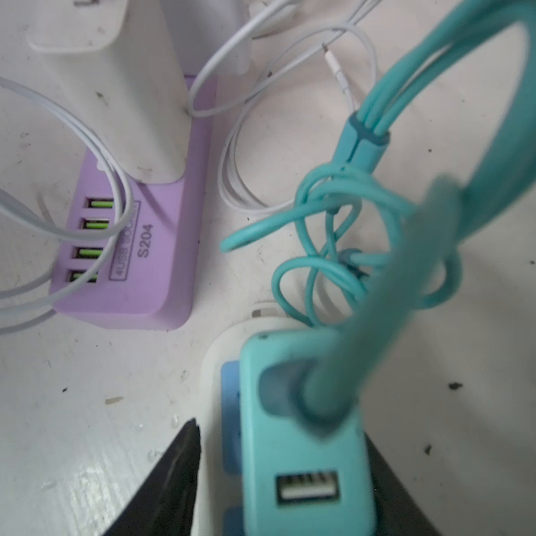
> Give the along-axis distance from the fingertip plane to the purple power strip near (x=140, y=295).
Approximately 3.7 centimetres
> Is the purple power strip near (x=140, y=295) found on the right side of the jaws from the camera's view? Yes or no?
No
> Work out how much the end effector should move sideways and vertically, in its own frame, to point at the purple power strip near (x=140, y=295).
Left: 5.2 centimetres, then up: 2.5 centimetres
